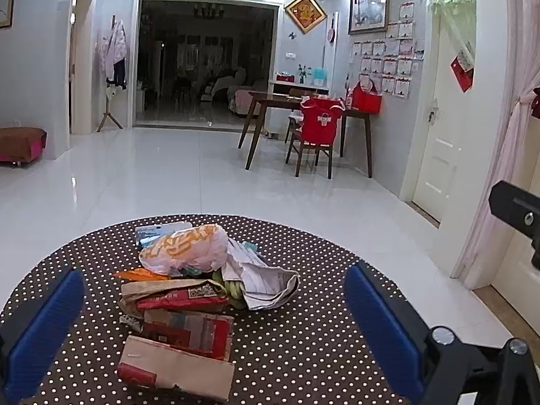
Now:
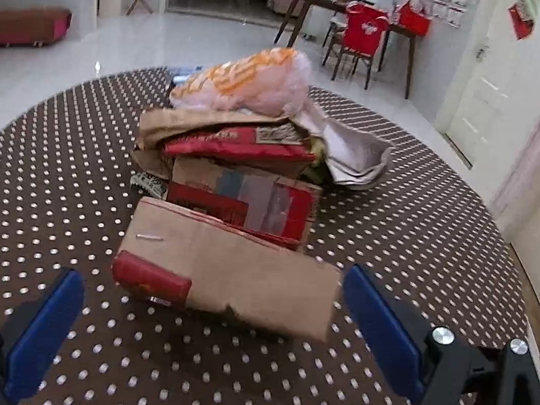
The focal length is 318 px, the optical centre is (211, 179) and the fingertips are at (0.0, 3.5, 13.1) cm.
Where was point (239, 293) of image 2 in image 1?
[181, 379]
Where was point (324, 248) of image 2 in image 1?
[248, 350]
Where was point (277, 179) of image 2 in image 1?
[206, 316]
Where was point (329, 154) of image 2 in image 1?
[245, 290]
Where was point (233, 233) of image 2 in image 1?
[175, 351]
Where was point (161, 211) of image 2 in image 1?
[138, 342]
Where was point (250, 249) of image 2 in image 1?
[185, 359]
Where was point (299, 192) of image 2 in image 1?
[220, 322]
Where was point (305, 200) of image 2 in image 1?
[224, 326]
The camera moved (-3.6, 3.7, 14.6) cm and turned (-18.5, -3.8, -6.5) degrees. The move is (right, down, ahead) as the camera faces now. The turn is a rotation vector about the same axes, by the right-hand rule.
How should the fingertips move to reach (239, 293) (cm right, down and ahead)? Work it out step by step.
Same point in image 1: (181, 379)
Lens distortion: too large to triangulate
Depth ≈ 12.9 cm
Right of the camera ≈ 1.2 cm
Down from the camera ≈ 4.8 cm
Offset = (right, down, depth) − fingertips = (1.2, 4.8, 12.9) − (0.0, 3.5, 13.1) = (1.2, 1.3, -0.2) cm
Would closing now pinch that exact spot? maybe
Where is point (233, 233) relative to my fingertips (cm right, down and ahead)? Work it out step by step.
Same point in image 1: (175, 351)
Lens distortion: too large to triangulate
Depth ≈ 14.1 cm
Right of the camera = (x − centre x) × depth ÷ focal length = (233 − 211) × 14.1 ÷ 318 = 1.0 cm
Down from the camera = (y − centre y) × depth ÷ focal length = (233 − 179) × 14.1 ÷ 318 = 2.4 cm
Offset = (right, down, depth) − fingertips = (1.0, 2.4, 14.1) − (0.0, 3.5, 13.1) = (1.0, -1.1, 1.0) cm
Would closing now pinch that exact spot? maybe
